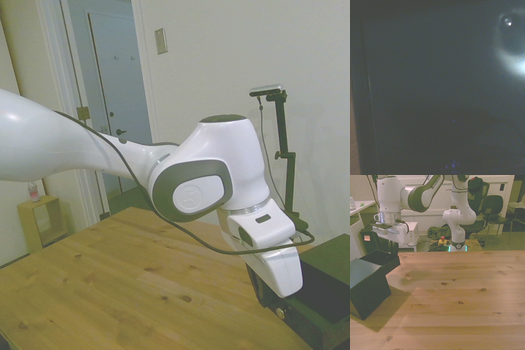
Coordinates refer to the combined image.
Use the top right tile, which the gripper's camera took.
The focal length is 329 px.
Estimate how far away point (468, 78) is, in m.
0.272
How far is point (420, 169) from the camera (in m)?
0.259
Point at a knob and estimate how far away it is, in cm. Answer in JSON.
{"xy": [519, 30], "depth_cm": 27.9}
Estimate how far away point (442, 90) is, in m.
0.271
